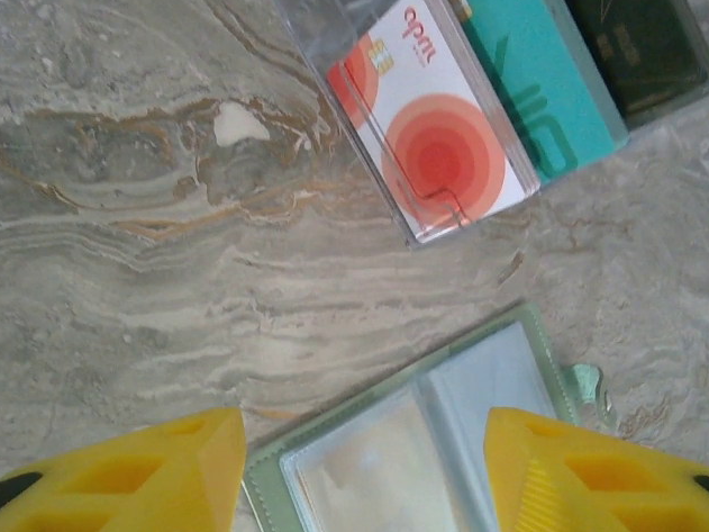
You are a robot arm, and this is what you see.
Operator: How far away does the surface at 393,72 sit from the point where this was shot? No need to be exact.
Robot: 7 inches
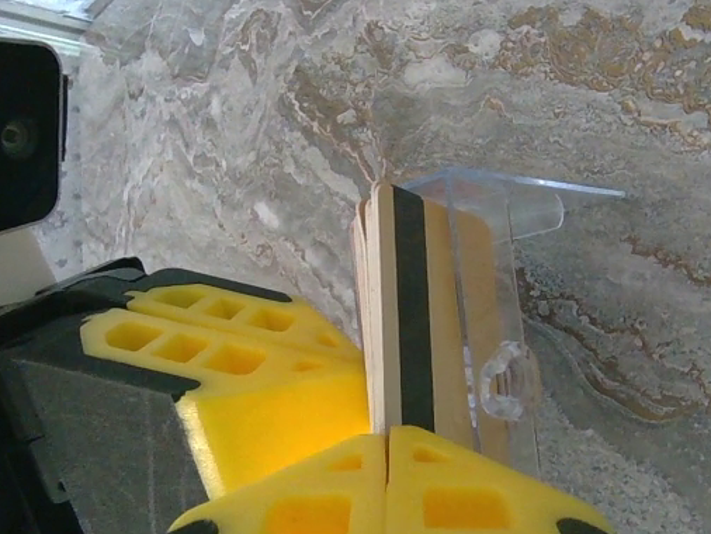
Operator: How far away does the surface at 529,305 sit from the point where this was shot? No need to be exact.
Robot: 9 inches
